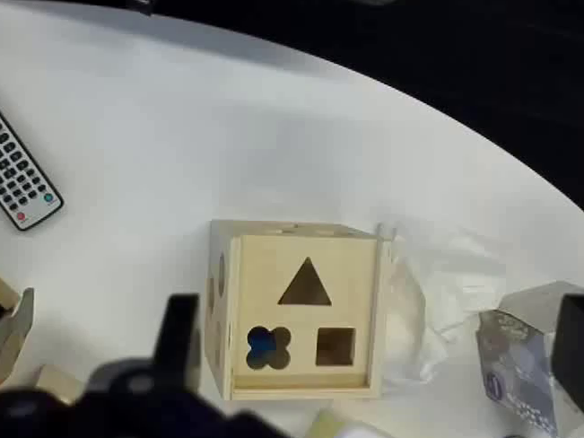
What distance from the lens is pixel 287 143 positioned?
2.239 feet

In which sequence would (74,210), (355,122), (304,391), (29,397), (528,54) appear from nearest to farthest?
(29,397) → (304,391) → (74,210) → (355,122) → (528,54)

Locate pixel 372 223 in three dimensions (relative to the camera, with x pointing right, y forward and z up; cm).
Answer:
(8.5, 71.3, -0.6)

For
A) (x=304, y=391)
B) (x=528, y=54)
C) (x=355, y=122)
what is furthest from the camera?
(x=528, y=54)

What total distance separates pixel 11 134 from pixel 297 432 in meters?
0.427

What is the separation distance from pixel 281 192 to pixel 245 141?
0.065 m

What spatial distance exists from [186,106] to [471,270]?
1.128ft

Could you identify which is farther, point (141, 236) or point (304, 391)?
point (141, 236)

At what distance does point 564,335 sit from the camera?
0.159m

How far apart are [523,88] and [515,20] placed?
0.155 meters

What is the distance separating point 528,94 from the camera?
1.586 m

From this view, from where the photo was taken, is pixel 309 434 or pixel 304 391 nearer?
pixel 304 391

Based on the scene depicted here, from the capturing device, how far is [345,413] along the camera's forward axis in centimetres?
72.6

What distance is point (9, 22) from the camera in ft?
1.988

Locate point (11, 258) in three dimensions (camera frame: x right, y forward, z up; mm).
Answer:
(-275, 627, -38)

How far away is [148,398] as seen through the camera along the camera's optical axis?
109 mm

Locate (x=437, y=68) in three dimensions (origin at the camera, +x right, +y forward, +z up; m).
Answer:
(0.325, 1.525, 0.338)

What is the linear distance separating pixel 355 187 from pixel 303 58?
143 mm

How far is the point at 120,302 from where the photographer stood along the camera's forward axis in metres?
0.657

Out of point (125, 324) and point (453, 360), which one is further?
point (453, 360)

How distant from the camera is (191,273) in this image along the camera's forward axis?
2.202ft

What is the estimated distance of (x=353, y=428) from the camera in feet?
2.277

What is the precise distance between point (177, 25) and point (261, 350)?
0.324 m
